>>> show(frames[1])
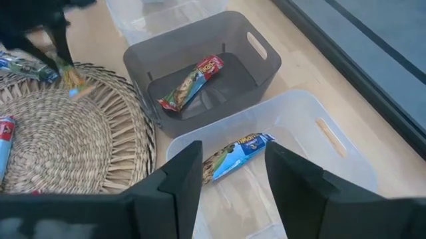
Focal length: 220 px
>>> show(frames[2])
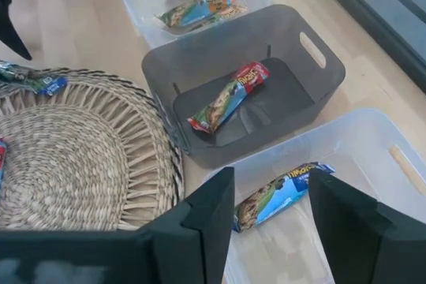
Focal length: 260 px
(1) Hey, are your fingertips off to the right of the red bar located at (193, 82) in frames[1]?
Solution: yes
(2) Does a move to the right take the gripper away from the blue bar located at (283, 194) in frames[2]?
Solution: no
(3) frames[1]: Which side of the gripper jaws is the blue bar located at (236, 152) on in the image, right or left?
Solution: right
